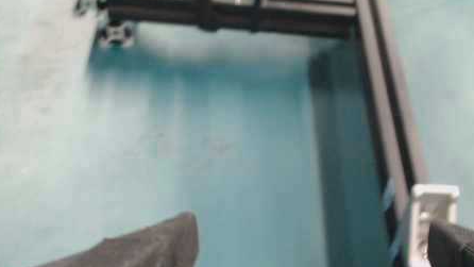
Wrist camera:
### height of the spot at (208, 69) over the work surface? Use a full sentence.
Measured up from the work surface, the spot at (208, 69) is at 0.0cm.

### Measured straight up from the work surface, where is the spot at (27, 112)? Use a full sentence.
Measured up from the work surface, the spot at (27, 112) is at 0.0cm.

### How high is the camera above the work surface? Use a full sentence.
The camera is 26.5cm above the work surface.

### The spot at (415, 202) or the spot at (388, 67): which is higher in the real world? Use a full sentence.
Of the spot at (415, 202) and the spot at (388, 67), the spot at (415, 202) is higher.

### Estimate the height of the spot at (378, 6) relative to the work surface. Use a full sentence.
Measured up from the work surface, the spot at (378, 6) is at 3.5cm.

